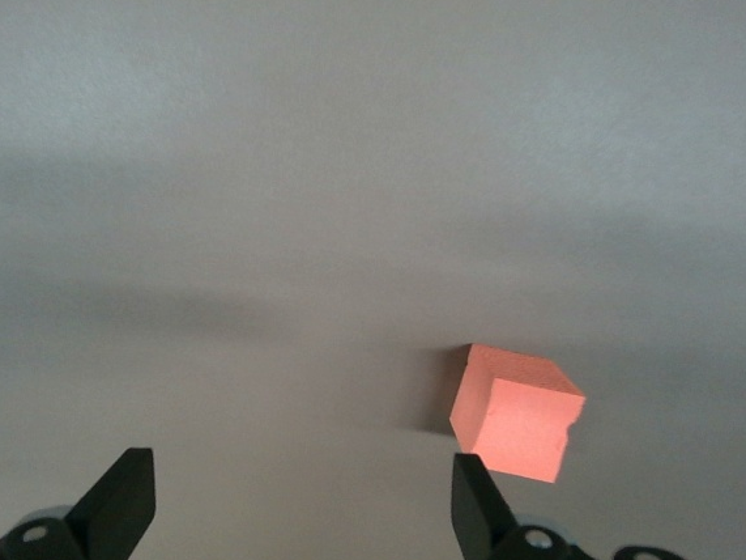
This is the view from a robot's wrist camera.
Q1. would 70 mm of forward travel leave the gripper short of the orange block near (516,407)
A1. Yep

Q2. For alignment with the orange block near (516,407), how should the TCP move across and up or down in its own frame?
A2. 4.8 in to the right, then 0.9 in down

